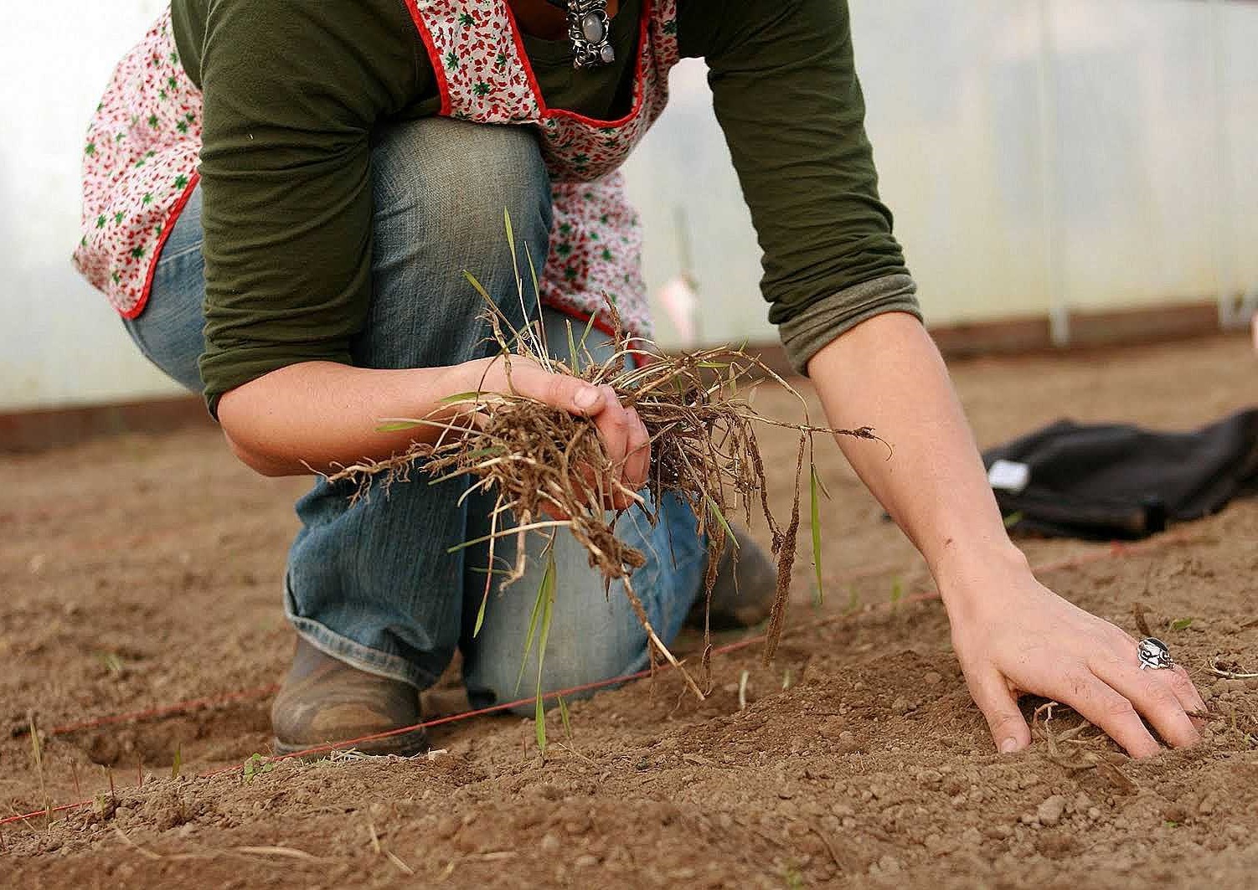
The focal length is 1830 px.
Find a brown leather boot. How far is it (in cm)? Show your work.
Location: (342, 708)
Endpoints: (277, 696), (423, 731)
Size in the image = sqrt((423 - 277)^2 + (731 - 696)^2) = 150 px
Real size ≈ 10.5 cm
Depth = focal length * real size / size in the image = 1830 * 10.5 / 150 = 128.1 cm
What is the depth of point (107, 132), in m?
1.377
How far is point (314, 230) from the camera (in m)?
1.126
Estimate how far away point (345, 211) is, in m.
1.142
